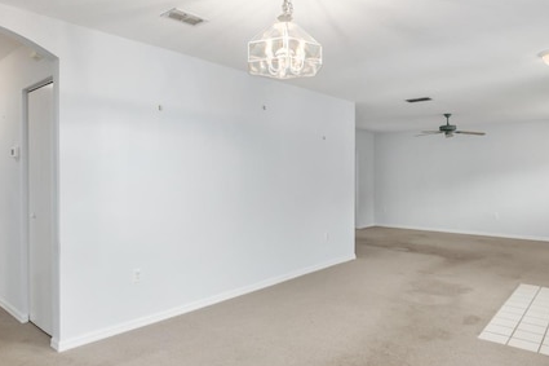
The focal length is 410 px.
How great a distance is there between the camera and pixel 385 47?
3.56m

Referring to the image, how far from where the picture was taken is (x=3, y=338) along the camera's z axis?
11.1 ft

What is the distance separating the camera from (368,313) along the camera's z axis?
389cm

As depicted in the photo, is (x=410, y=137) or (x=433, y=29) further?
(x=410, y=137)

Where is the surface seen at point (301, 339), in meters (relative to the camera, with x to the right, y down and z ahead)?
(0.22, 1.25, 3.29)

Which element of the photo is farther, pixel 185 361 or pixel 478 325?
pixel 478 325

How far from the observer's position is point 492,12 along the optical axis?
2810 millimetres

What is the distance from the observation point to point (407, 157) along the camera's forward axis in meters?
9.94

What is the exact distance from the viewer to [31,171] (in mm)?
3737

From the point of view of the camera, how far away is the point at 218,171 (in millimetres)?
4248

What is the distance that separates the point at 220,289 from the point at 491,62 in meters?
3.60

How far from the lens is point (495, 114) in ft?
24.3

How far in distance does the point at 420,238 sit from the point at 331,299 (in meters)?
4.62

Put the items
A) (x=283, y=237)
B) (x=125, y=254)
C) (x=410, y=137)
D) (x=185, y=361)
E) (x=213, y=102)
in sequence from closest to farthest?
1. (x=185, y=361)
2. (x=125, y=254)
3. (x=213, y=102)
4. (x=283, y=237)
5. (x=410, y=137)

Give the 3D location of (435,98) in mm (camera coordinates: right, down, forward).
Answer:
(2347, -1221, 5869)

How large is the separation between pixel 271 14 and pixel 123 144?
163 centimetres

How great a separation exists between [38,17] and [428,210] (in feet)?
28.6

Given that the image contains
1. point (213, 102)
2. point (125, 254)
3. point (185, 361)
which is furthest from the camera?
point (213, 102)

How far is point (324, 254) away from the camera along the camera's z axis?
5757mm

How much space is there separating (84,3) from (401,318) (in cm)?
359

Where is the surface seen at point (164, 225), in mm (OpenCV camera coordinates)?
(-1000, 387, 3770)

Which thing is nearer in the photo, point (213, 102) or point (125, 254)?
point (125, 254)

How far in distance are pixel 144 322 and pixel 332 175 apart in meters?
3.28
